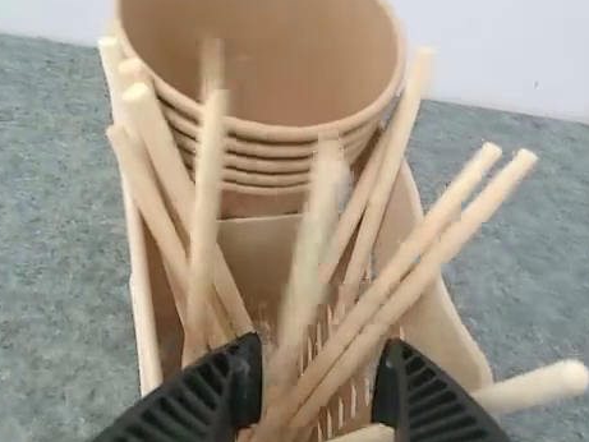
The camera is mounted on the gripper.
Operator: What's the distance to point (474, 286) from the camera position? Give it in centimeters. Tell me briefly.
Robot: It's roughly 34.5 cm from the lens.
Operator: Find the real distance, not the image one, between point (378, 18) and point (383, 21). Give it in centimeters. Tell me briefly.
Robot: They're about 0.3 cm apart.
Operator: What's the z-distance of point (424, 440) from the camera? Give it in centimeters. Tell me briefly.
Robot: Its depth is about 9.3 cm.
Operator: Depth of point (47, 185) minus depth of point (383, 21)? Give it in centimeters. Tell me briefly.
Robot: That's about 15.6 cm.
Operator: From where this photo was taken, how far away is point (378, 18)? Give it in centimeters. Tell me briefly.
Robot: 17.4 cm from the camera.
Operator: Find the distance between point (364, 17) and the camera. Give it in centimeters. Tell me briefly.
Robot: That's 17.8 cm.
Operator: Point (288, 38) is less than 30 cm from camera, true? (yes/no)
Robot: Yes.
